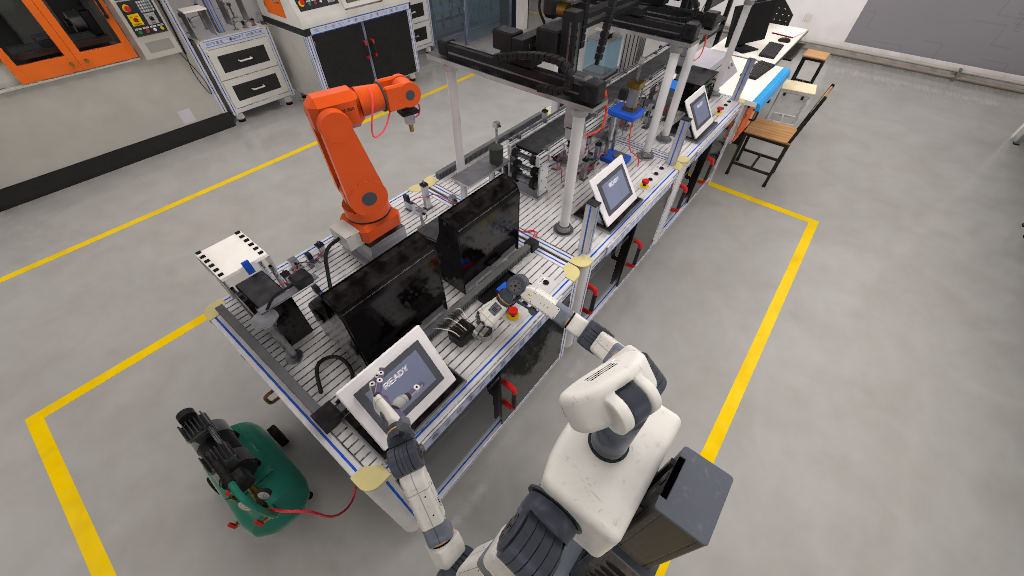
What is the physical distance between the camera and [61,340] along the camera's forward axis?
234.4 cm

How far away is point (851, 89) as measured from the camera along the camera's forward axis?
16.145 feet

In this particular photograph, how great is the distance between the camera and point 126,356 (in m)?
2.27

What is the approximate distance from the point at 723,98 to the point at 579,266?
2.20 metres

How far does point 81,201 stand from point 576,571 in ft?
15.18

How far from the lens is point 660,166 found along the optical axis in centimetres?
227.1

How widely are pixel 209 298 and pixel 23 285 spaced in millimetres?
1320

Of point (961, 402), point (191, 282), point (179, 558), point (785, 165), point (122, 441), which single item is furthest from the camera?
point (785, 165)

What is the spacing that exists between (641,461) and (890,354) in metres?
2.59

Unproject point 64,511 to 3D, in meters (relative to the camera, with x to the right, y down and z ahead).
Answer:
(-2.022, 1.010, 1.745)

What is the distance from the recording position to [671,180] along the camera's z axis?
219.4cm

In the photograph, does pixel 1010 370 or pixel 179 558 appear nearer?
pixel 179 558

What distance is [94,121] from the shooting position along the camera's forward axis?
3.32 meters

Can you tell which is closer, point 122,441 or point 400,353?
point 400,353

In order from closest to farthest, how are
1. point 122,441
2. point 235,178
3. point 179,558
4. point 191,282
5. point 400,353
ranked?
point 400,353
point 179,558
point 122,441
point 191,282
point 235,178

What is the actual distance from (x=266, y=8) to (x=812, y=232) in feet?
17.87

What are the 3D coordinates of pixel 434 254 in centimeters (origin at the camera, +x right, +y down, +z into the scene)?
(-26.5, -11.4, 131.9)

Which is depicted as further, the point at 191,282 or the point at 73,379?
the point at 191,282

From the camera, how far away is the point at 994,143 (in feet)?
13.24

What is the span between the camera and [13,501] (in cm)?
177.0

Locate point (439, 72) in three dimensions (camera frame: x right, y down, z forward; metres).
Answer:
(-0.972, -2.888, 5.175)

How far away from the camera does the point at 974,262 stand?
9.379ft

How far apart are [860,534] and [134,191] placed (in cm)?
544.6
